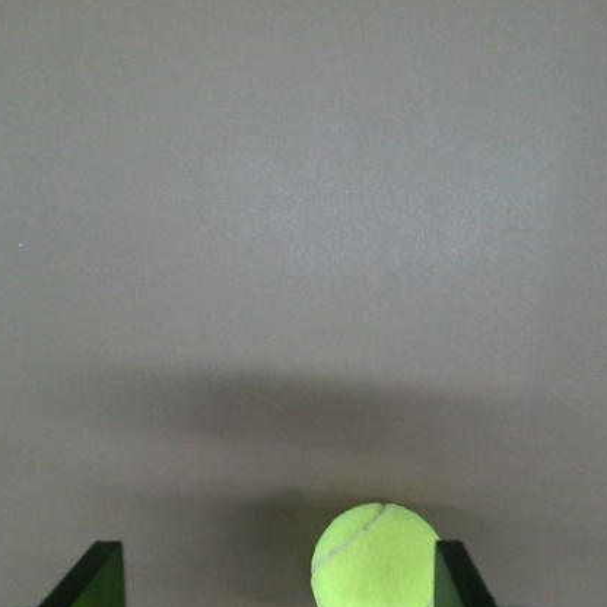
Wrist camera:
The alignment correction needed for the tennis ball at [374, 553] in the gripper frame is 4 cm to the right and 4 cm down.
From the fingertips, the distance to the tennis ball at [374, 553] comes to 10 cm.
